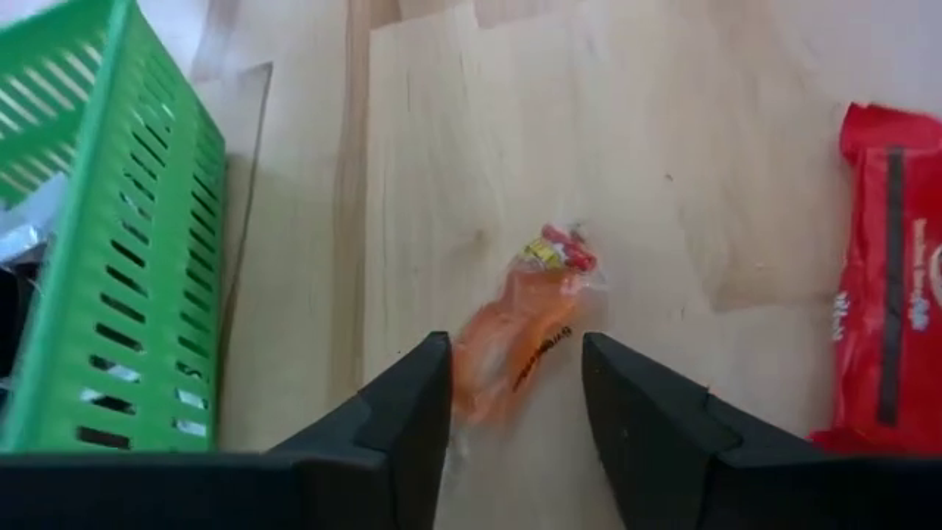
Please estimate how far the small crinkly orange-wrapped candy located at (518, 320) lies ahead of the gripper tips along its pointing axis. (Unit: m)
0.008 meters

